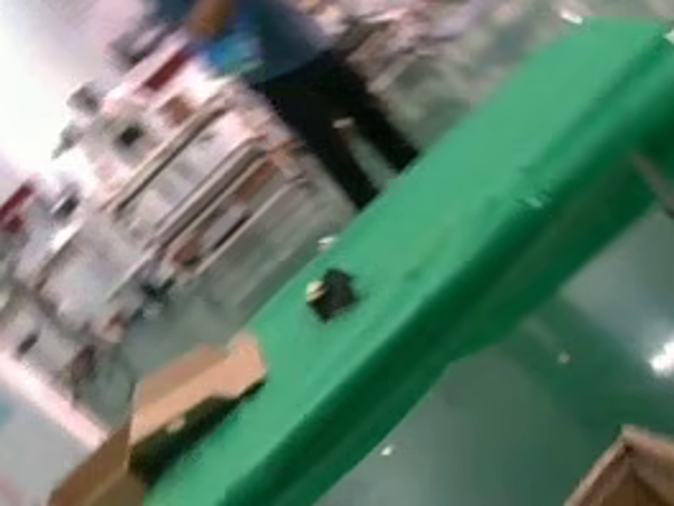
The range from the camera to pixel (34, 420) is 224.4 cm.
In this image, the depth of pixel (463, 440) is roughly 229.8 cm.
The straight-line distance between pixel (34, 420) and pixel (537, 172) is 149.0 cm.
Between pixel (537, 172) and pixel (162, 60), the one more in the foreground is pixel (537, 172).
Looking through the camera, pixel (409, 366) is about 112.6 cm away.
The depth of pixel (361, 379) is 112.7 cm.
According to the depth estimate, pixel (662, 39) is 115.0 cm from the camera.
